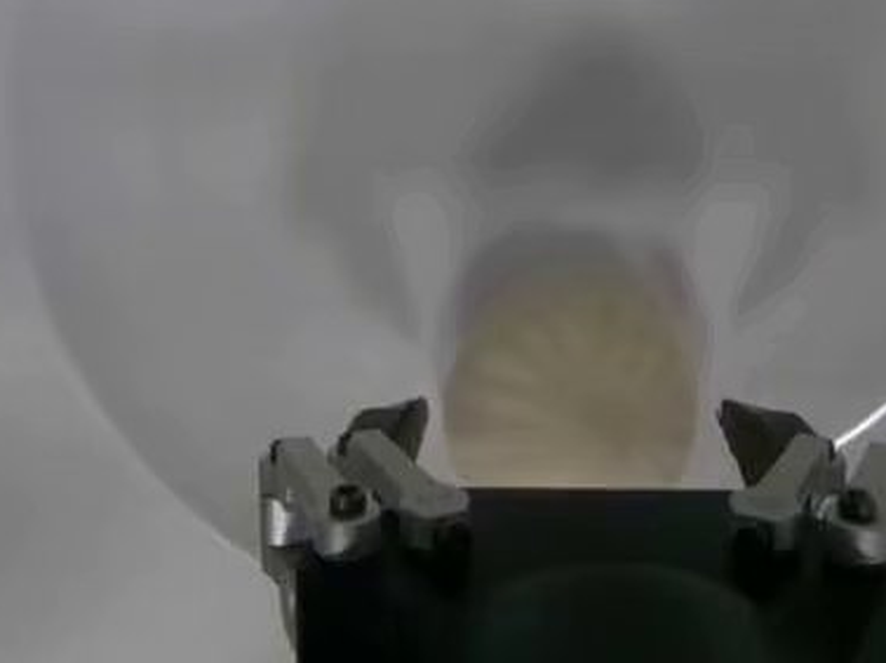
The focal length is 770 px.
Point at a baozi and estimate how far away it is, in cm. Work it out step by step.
Pixel: (572, 377)
Edge pixels: (450, 376), (694, 376)
Apparent size = 694 - 450 = 244 px
Real size ≈ 8.4 cm
Distance from the camera = focal length · real size / apparent size = 770 · 8.4 / 244 = 26.5 cm
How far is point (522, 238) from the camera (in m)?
0.259
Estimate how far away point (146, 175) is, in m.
0.245
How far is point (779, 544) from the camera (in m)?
0.146
